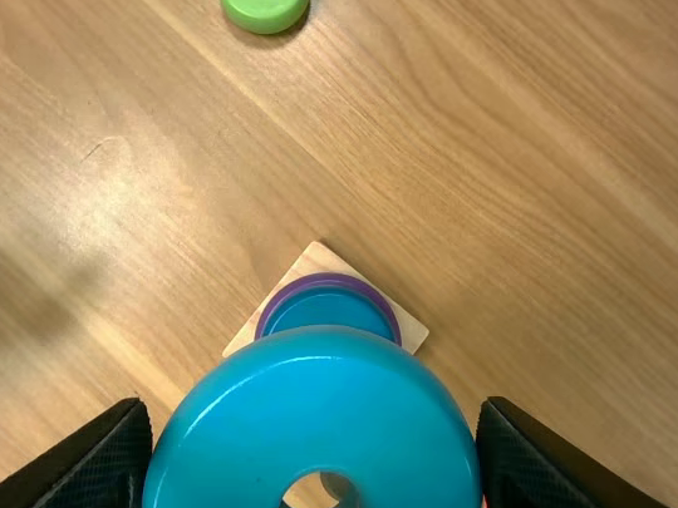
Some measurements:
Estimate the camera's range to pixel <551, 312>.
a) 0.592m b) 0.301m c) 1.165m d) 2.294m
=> b
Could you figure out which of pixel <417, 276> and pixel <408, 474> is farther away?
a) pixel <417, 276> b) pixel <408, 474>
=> a
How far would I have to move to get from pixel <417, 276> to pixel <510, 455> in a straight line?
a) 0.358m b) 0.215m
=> b
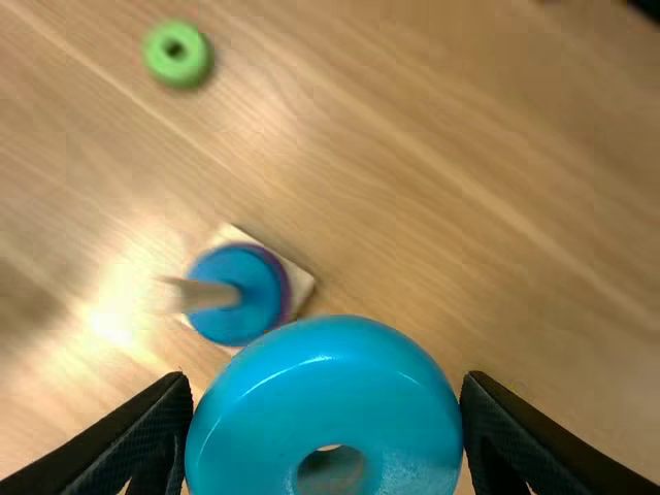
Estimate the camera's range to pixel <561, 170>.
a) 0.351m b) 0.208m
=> a
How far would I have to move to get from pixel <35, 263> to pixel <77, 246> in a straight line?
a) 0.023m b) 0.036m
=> b
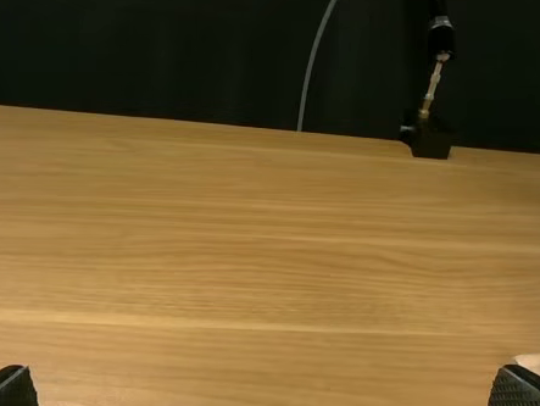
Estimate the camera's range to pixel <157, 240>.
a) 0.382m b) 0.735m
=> a
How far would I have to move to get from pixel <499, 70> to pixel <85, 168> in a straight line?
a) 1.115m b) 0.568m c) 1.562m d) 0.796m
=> b
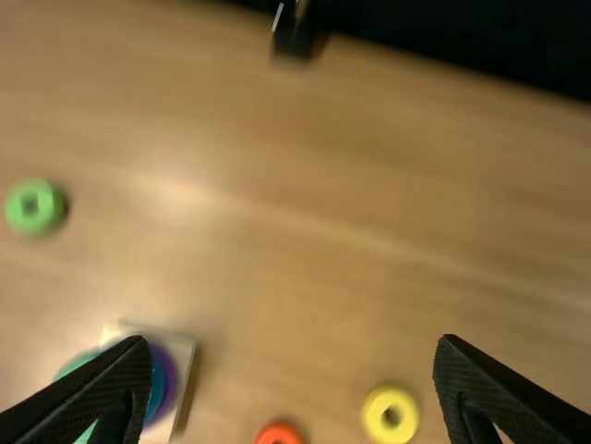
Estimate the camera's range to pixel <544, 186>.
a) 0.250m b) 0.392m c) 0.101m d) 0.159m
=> b
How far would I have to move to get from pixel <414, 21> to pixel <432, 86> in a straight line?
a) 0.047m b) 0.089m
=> b
